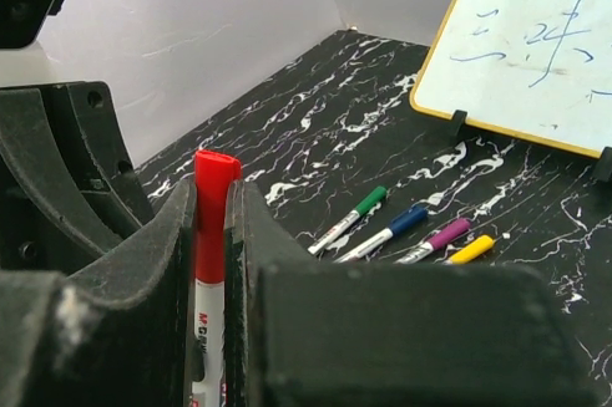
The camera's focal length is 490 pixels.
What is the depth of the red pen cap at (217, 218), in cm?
15.5
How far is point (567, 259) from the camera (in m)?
0.40
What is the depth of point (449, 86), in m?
0.57
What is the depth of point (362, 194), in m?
0.55
